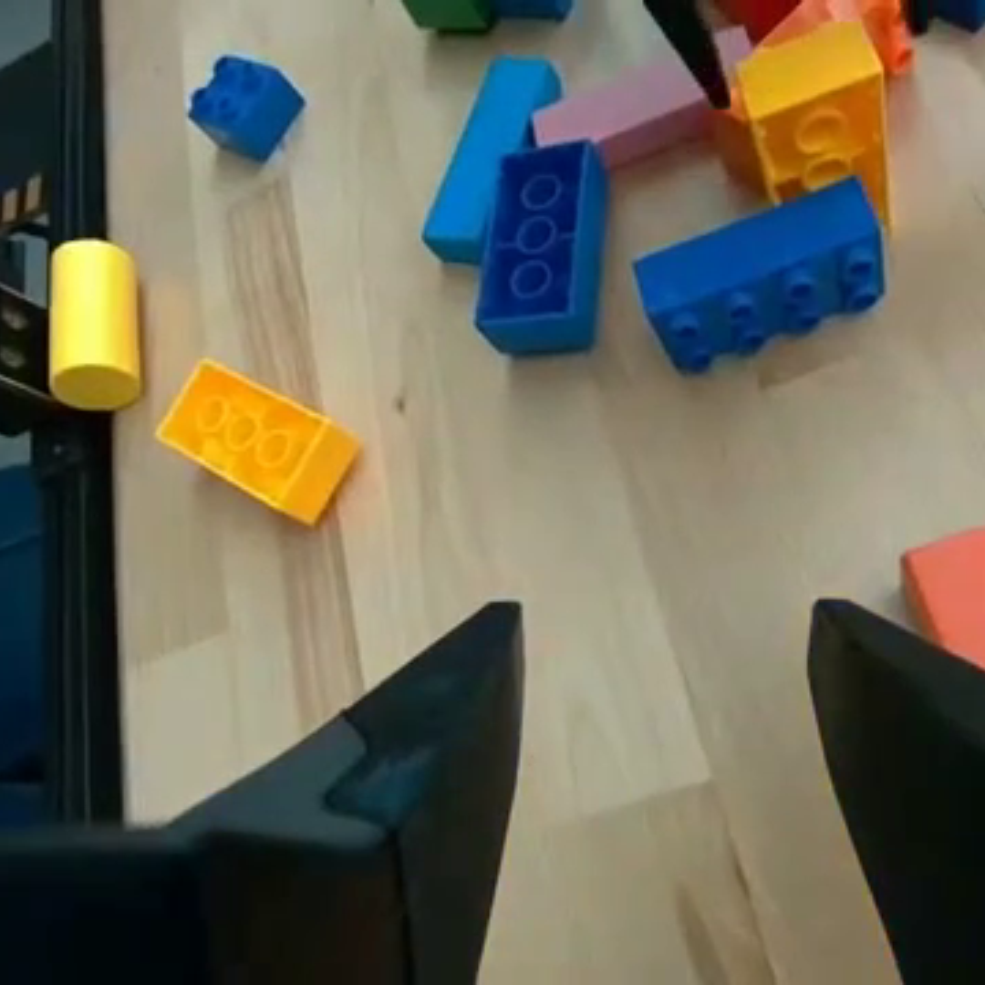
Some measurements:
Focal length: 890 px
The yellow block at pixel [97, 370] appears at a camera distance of 32.1 centimetres.
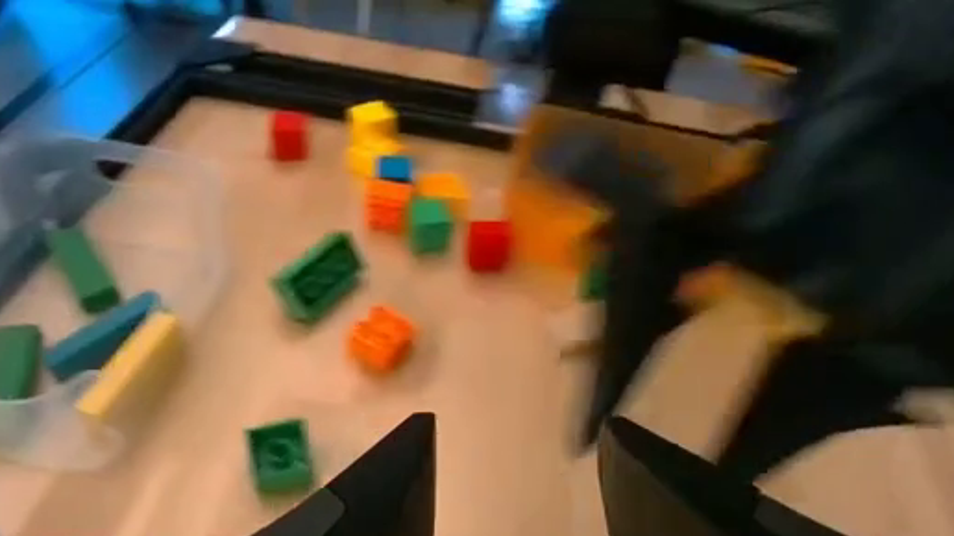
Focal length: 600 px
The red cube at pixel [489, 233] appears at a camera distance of 44.1 centimetres.
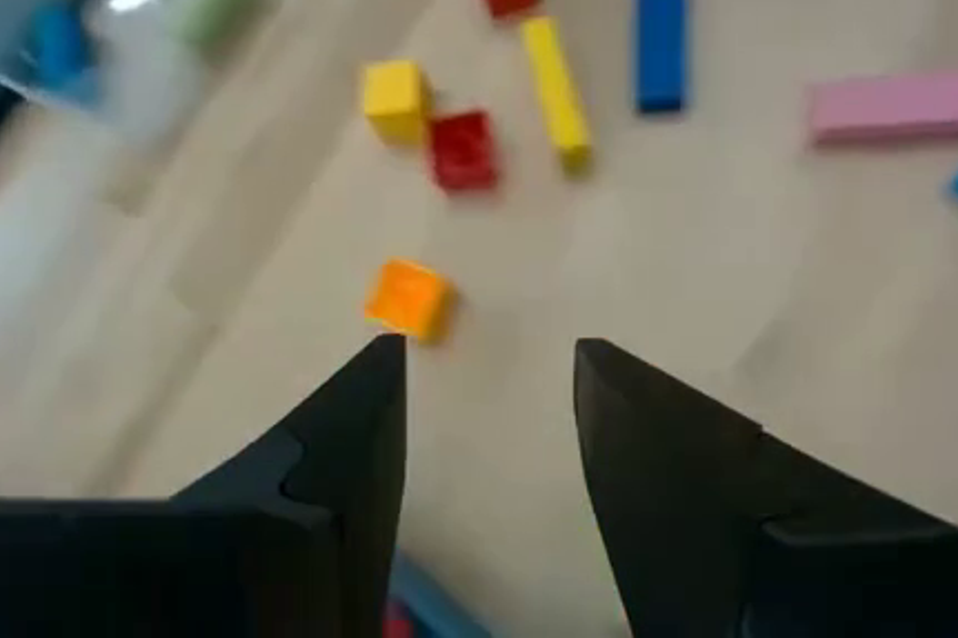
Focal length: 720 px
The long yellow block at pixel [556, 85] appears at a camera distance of 34.7 centimetres.
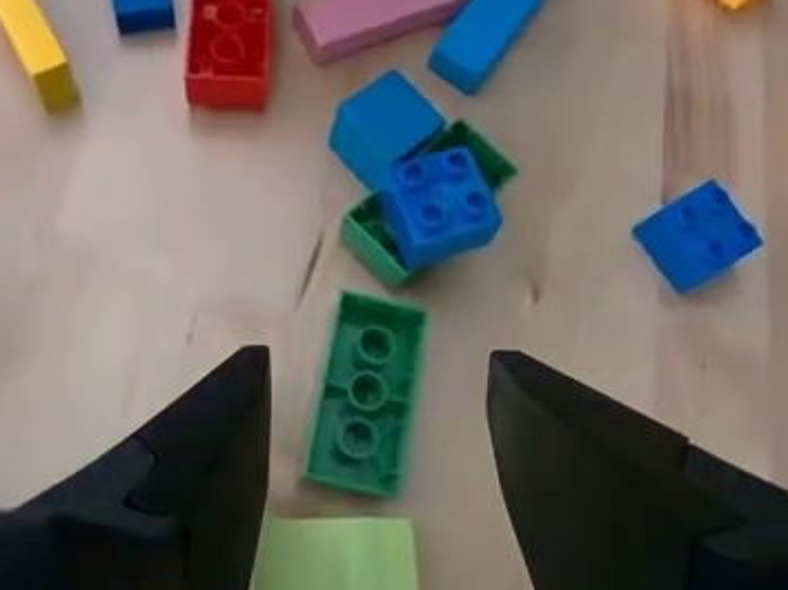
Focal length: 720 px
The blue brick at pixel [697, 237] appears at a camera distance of 27.4 centimetres.
